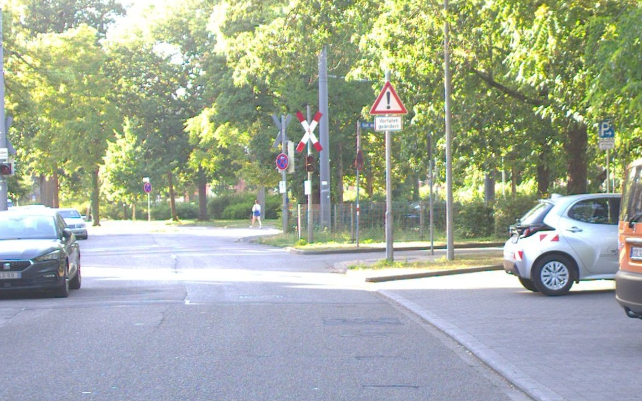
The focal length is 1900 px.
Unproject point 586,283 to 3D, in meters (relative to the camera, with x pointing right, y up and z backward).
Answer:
(3.94, -1.22, -28.00)

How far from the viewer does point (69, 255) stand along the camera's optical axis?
31057mm

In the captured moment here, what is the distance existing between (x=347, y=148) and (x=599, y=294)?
44479mm

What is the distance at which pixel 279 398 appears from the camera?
15022mm

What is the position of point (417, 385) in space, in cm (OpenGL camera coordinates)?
(82, -157, -1618)

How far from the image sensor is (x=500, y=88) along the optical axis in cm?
5574

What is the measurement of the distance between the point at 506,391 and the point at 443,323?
27.5 ft

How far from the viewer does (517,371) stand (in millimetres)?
16992

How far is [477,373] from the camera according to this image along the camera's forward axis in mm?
17288

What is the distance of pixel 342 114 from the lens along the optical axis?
69.2m

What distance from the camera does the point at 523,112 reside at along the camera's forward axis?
56948 mm

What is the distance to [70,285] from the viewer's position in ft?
101

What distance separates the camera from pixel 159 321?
2428 centimetres

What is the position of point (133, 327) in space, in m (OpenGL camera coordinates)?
(-2.32, -1.55, -23.44)
